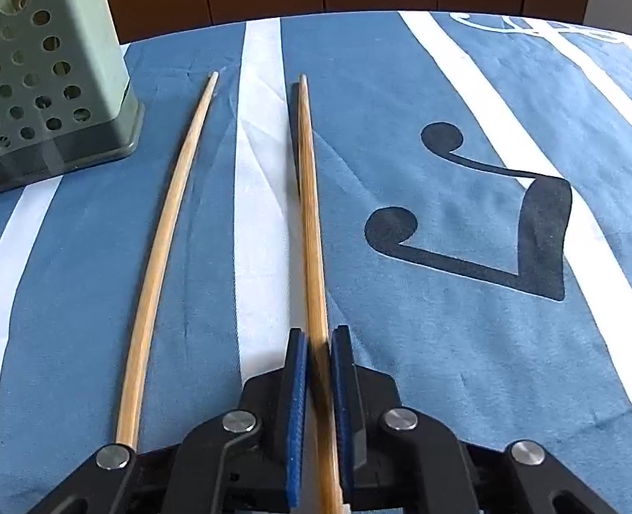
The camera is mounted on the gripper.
How do the surface at [353, 193] and the surface at [504, 82] compare, which is closer to the camera?
=> The surface at [353, 193].
How do the surface at [18, 141] and the surface at [117, 489] compare, which is closer to the camera?
=> The surface at [117, 489].
How do the surface at [186, 476] and the surface at [149, 80] compare, which is closer to the camera?
=> The surface at [186, 476].
please estimate depth for the surface at [320, 249]
Give it in centimetres. Roughly is fine.
=> 16 cm.
